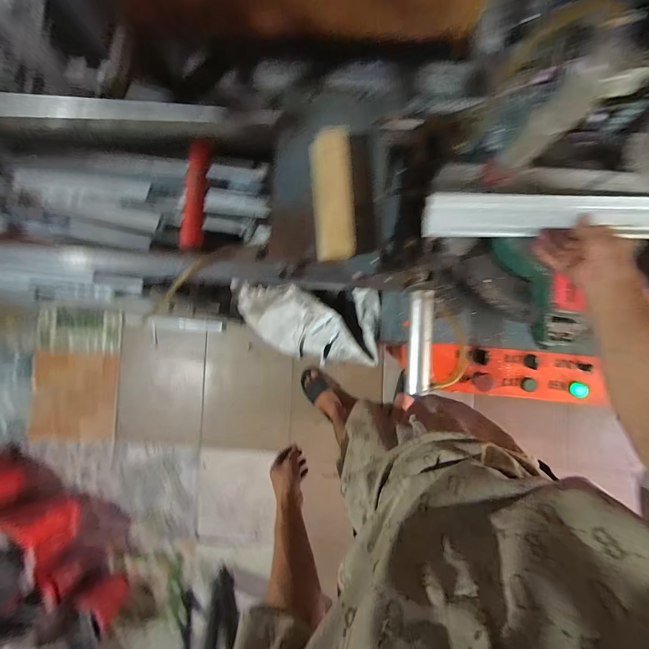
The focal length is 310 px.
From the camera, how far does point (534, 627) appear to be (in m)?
0.191

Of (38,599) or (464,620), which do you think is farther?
(38,599)

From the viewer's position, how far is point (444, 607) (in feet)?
0.749

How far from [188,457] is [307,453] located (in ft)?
1.941

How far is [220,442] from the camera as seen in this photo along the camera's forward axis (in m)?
1.557

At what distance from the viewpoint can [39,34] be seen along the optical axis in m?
0.522

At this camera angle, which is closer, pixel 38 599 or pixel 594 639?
pixel 594 639

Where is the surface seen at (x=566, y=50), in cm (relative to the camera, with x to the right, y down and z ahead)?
(30.2, -34.2, 38.6)

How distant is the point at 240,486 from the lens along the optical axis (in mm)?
1552

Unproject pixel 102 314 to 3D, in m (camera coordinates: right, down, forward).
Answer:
(-1.137, -0.049, 1.584)

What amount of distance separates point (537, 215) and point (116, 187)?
3.012 feet

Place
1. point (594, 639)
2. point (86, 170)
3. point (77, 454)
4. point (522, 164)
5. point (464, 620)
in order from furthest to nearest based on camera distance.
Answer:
1. point (77, 454)
2. point (86, 170)
3. point (522, 164)
4. point (464, 620)
5. point (594, 639)

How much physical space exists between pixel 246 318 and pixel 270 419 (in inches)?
24.89

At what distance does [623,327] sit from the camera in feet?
1.293

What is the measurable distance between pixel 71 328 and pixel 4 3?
1559 millimetres

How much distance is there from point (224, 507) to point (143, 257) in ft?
4.262

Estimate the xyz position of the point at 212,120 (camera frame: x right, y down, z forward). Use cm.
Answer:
(-21.6, -39.1, 59.2)

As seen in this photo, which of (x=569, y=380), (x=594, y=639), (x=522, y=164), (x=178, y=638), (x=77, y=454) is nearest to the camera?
(x=594, y=639)

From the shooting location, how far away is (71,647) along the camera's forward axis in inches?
48.47

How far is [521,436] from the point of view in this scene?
159.0cm

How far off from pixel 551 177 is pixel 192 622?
2.039 m

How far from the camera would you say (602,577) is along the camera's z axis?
0.217 m
